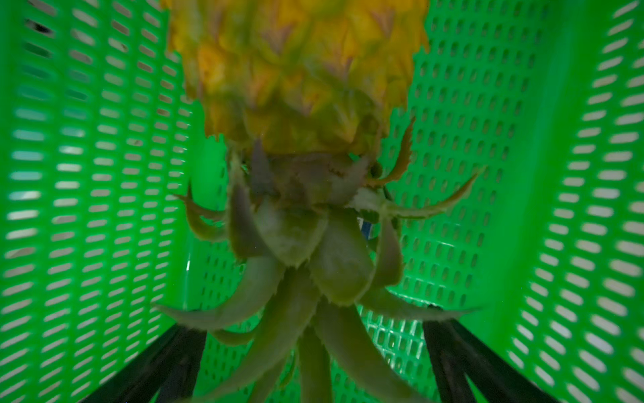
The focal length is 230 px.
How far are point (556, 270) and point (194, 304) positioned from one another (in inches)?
8.47

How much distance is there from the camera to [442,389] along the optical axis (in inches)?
3.32

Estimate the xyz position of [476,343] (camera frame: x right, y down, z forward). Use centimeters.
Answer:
(5.2, 4.4, 7.2)

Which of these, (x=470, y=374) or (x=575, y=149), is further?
(x=575, y=149)

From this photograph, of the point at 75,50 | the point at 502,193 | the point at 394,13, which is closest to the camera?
the point at 394,13

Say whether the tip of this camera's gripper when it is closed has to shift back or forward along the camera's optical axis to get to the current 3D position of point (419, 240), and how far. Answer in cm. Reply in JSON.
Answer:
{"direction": "forward", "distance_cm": 4.4}

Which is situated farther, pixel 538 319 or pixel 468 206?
pixel 468 206

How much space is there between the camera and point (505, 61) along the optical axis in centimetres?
12.6

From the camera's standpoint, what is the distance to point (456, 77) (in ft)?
0.427

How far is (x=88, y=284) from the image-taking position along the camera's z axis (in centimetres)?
11.8

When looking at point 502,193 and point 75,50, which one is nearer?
point 75,50

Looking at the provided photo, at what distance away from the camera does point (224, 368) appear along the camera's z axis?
0.166 metres

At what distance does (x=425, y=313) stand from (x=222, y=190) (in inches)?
5.38

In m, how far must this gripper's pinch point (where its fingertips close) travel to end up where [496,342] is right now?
0.105

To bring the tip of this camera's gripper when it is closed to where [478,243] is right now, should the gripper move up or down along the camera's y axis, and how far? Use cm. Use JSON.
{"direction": "up", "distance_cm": 2.4}

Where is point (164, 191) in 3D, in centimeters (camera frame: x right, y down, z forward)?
(-9.6, -0.1, 14.5)

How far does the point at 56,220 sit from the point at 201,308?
99 millimetres

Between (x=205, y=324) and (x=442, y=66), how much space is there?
0.530 feet

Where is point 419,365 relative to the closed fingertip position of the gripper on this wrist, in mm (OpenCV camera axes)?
(66, 51, 48)

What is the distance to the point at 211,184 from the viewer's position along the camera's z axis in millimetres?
159

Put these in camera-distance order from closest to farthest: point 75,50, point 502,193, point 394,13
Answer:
point 394,13, point 75,50, point 502,193

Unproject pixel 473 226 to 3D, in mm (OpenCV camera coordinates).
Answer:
(94, 18, 133)

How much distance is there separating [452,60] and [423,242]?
10.0 centimetres

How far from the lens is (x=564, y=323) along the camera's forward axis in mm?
97

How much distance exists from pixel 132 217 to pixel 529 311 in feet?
0.709

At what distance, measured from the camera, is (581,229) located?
0.097 metres

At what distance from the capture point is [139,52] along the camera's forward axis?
0.378 ft
